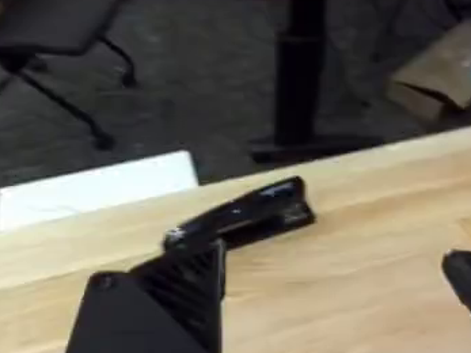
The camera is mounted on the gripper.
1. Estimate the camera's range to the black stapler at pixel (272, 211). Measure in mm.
The depth is 561 millimeters.
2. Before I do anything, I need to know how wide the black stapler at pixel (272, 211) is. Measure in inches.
2 inches wide.
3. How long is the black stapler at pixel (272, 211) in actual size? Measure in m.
Approximately 0.17 meters.
